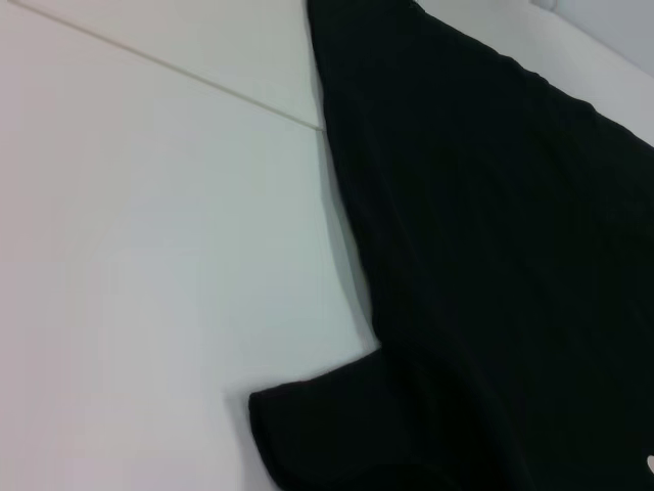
So how far away from us is the sleeve near (308, 429) in this picture, in millimetres?

216mm

In this image, which is closer: pixel (278, 173) or pixel (166, 176)?

Pixel (166, 176)

Find the distance between pixel (278, 173) and the sleeve near (308, 429). (Unit: millimetres)

138mm

